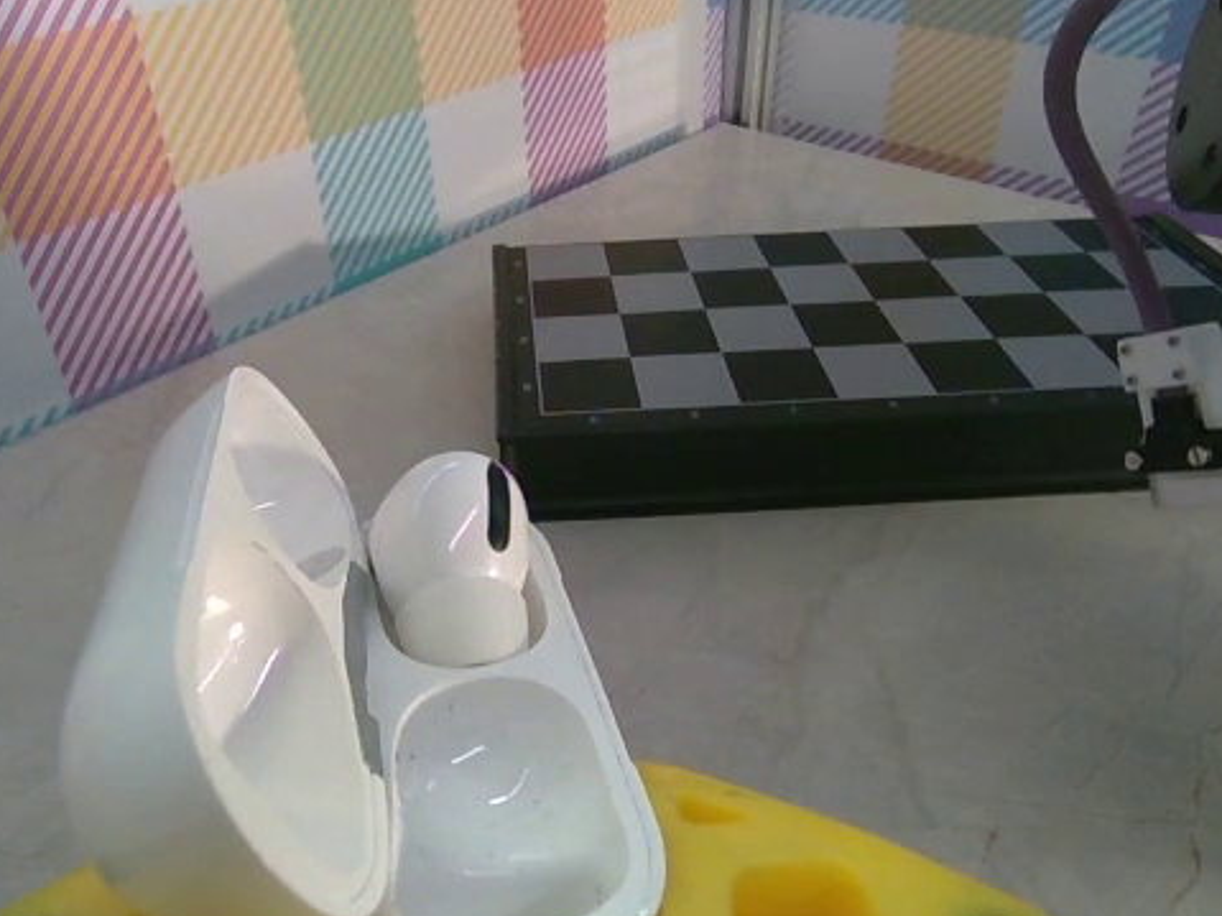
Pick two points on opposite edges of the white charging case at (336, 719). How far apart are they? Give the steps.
True size ≈ 4.1 cm
Edge pixels: (106, 593), (660, 897)
Size in pixels = √((660 − 106)² + (897 − 593)²) = 632 px
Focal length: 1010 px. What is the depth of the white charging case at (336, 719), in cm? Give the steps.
Depth = focal length × true size ÷ size in pixels = 1010 × 4.1 ÷ 632 = 6.6 cm
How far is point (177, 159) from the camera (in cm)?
52.5
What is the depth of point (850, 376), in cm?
41.6
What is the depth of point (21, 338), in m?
0.501
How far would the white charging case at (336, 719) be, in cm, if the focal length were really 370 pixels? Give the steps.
Depth = focal length × true size ÷ size in pixels = 370 × 4.1 ÷ 632 = 2.4 cm
